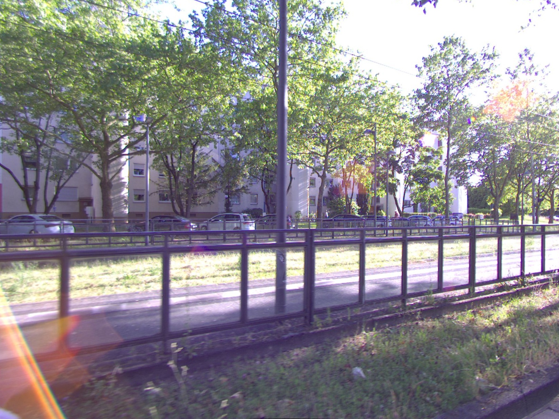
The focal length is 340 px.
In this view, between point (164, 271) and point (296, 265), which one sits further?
point (296, 265)

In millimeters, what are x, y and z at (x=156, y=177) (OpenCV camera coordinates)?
(-14047, -3453, 39779)

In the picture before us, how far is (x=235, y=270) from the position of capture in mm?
8393

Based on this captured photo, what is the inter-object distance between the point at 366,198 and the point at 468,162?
16.5 metres

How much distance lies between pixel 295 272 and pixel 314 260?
454cm

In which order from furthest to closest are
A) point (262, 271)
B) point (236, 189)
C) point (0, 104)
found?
point (236, 189), point (0, 104), point (262, 271)

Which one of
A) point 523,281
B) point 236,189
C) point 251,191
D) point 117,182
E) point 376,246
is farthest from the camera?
point 251,191

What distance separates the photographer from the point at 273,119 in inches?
140

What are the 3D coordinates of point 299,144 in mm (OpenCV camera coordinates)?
(1839, -5607, 30870)

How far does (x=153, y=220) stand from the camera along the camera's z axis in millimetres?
13207

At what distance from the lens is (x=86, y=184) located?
118 ft

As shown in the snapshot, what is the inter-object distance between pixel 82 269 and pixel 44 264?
1.65 m

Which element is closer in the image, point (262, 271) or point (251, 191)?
point (262, 271)

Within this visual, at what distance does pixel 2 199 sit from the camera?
32.1m

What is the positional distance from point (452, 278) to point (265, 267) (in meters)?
4.47

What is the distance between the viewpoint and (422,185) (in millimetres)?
43446

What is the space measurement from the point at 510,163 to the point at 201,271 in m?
47.7

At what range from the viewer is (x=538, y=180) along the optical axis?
170 ft

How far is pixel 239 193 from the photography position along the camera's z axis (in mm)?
45810

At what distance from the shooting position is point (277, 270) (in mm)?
8116

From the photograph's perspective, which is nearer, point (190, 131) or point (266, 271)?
point (266, 271)

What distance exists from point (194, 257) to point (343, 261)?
4637 millimetres

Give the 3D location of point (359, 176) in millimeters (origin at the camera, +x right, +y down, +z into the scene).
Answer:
(11304, -4397, 48046)
